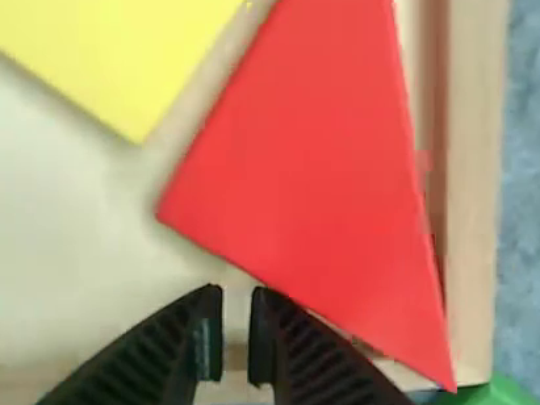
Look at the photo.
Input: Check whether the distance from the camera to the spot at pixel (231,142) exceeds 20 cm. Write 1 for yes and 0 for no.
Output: 0
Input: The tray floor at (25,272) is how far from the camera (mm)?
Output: In camera coordinates, the tray floor at (25,272) has a depth of 126 mm.
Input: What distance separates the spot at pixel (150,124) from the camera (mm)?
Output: Looking through the camera, the spot at pixel (150,124) is about 102 mm away.
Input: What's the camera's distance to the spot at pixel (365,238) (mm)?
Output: The distance from the camera to the spot at pixel (365,238) is 111 mm.
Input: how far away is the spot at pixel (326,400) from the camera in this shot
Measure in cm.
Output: From the viewpoint of this photo, the spot at pixel (326,400) is 9.2 cm away.
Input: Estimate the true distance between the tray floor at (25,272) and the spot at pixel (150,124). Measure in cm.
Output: The tray floor at (25,272) and the spot at pixel (150,124) sit about 4.8 cm from each other.
